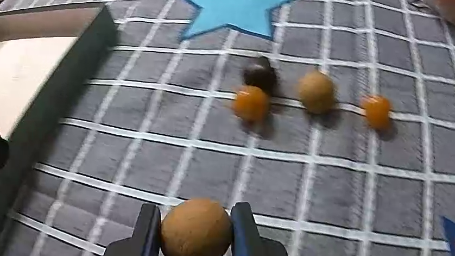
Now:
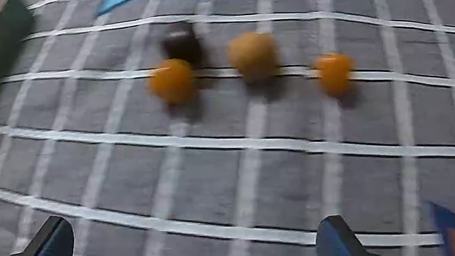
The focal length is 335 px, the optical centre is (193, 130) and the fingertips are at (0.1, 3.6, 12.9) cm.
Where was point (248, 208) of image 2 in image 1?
[305, 207]
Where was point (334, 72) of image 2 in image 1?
[376, 111]
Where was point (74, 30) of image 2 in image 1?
[158, 49]
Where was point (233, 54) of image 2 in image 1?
[303, 90]
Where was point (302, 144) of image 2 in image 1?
[349, 163]
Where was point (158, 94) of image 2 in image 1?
[235, 113]
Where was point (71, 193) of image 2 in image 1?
[153, 183]
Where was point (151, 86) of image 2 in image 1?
[230, 106]
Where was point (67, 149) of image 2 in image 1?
[152, 147]
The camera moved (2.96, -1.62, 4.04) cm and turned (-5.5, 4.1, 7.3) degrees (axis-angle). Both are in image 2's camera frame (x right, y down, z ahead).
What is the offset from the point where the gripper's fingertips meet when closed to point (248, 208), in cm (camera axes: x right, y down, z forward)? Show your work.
Match in image 1: (305, 207)
Lens distortion: small
Without the rotation = (305, 207) rotated by (5.5, -4.1, -7.3) degrees = (284, 160)
Shift in y = 160 - 208 = -48 px
Pixels from centre = 160 - 130 = 30 px
Depth = (focal length × move down - pixels from centre × move ahead) / shift = (335 × (-1.62) - 30 × 4.04) / (-48) = (-542.7 - 121.2) / (-48) = -663.9 / (-48) = 13.8 cm
Right of the camera = (x - centre x) × depth / focal length = (248 - 193) × 13.8 / 335 = 2.3 cm
Down from the camera = (y - centre y) × depth / focal length = (208 - 130) × 13.8 / 335 = 3.2 cm
Offset = (right, down, depth) - fingertips = (2.3, 3.2, 13.8) - (0.1, 3.6, 12.9) = (2.2, -0.4, 0.9) cm
Between the fingers? maybe
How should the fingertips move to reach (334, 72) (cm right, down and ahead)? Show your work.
Match in image 1: (376, 111)
Lens distortion: too large to triangulate
Depth by eye ≈ 15.2 cm
Right of the camera ≈ 6.9 cm
Down from the camera ≈ -2.9 cm
Offset = (right, down, depth) - fingertips = (6.9, -2.9, 15.2) - (0.1, 3.6, 12.9) = (6.8, -6.5, 2.3) cm
Between the fingers? no
